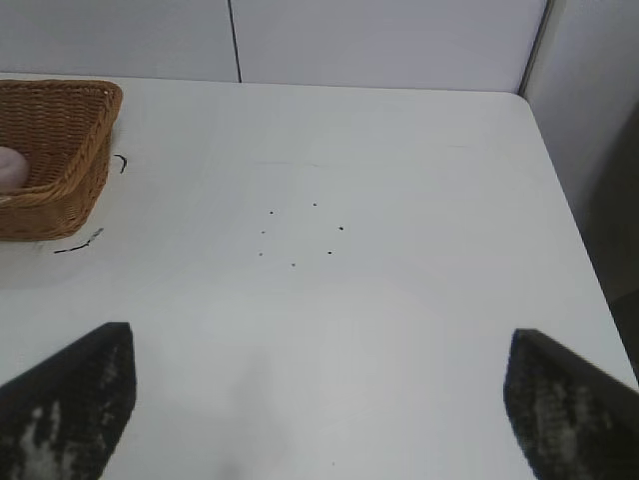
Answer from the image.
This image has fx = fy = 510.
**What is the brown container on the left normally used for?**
It is normally used for holding or carrying things.

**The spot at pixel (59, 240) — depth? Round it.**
About 50 centimetres.

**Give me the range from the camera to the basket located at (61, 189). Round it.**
That's 45 centimetres.

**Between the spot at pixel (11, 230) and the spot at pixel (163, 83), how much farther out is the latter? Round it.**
Close to 25 centimetres.

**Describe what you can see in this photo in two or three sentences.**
A mostly bare white surface fills the view, with a few small dark marks or specks scattered near its middle. At the left edge is part of a brown woven basket with a pale, rounded object inside. Two dark gripper fingers show at the bottom corners.

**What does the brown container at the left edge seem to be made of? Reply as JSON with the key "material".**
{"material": "wicker or a similar woven material"}

